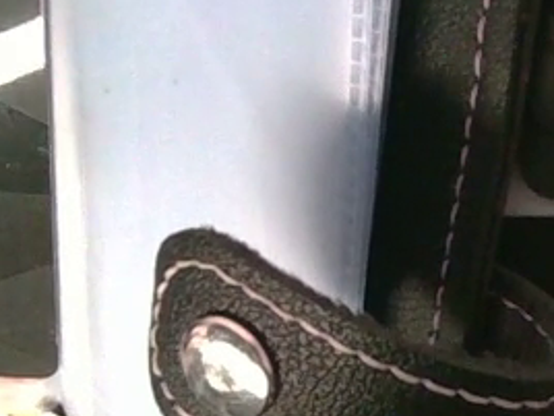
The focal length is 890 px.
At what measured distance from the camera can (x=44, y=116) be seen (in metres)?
0.120

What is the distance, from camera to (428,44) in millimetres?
76

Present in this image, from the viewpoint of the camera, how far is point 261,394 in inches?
2.91

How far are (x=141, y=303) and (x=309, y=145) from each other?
0.040m

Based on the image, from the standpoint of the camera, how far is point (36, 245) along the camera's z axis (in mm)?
128

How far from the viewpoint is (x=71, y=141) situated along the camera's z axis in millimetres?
117

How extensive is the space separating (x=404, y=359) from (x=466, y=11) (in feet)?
0.097

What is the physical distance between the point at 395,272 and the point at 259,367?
19mm

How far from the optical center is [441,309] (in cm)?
8.5

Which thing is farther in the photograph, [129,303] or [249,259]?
[129,303]

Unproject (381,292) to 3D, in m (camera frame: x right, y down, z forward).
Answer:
(0.011, 0.008, 0.088)

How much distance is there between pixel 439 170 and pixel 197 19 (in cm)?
3.0

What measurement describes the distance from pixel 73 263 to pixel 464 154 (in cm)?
6.6

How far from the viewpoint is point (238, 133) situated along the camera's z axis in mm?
94

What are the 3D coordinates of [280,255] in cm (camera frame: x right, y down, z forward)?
(0.1, 0.5, 9.5)

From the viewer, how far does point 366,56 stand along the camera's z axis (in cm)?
7.9

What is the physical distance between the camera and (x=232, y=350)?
2.94 inches

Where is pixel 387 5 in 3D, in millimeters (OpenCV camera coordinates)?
(10, -17, 76)

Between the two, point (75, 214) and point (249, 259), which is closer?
point (249, 259)
